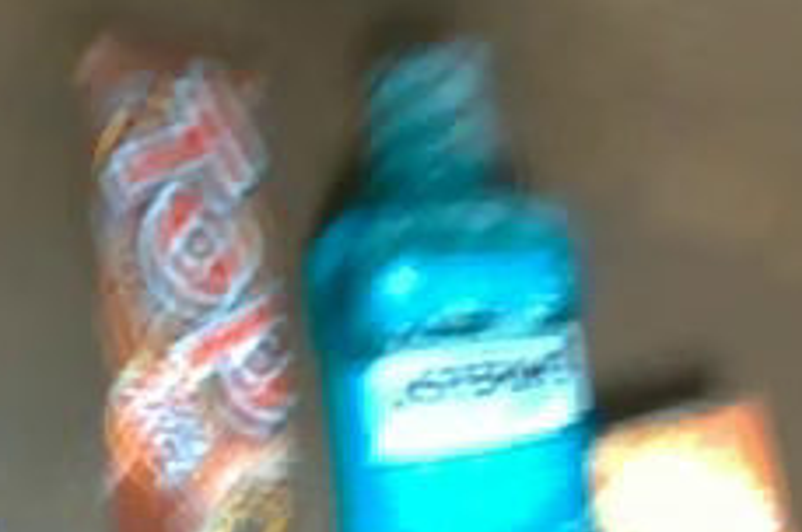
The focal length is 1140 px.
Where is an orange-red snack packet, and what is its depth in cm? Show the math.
Position in the image: (187, 285)
Edges: (109, 399), (291, 389)
Span in the image = sqrt((291 - 109)^2 + (399 - 389)^2) = 182 px
True span ≈ 4.4 cm
Depth = focal length * true span / span in the image = 1140 * 4.4 / 182 = 27.6 cm
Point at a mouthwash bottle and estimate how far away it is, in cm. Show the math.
Position in the image: (446, 267)
Edges: (327, 407), (585, 380)
Span in the image = sqrt((585 - 327)^2 + (407 - 380)^2) = 259 px
True span ≈ 6.9 cm
Depth = focal length * true span / span in the image = 1140 * 6.9 / 259 = 30.4 cm
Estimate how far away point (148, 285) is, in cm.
27.6
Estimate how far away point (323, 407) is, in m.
0.316
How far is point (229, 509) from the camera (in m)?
0.272
